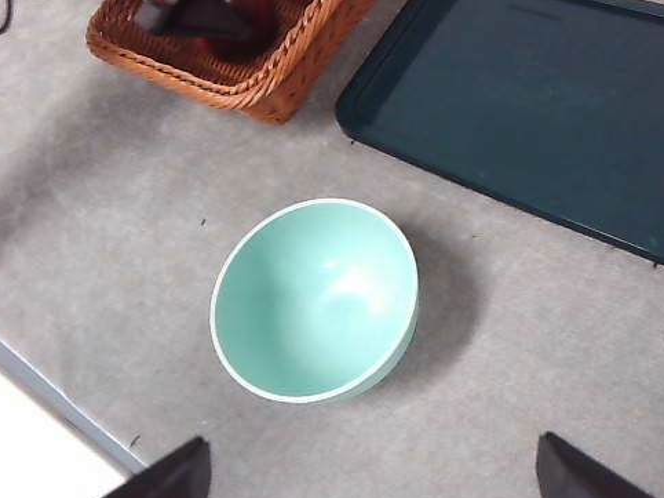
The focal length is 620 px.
Question: Should the bowl at <314, 297> go down or up in the frame in order to reach the dark tray at <627, 120>? Format: JSON
Answer: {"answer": "up"}

Question: To get the bowl at <314, 297> over to the dark tray at <627, 120>, would it have to go right or left in the image? Format: JSON
Answer: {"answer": "right"}

Question: The basket at <269, 87> stays put; if you carried the dark tray at <627, 120> there, would you move it right or left across the image? Format: JSON
Answer: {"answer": "left"}

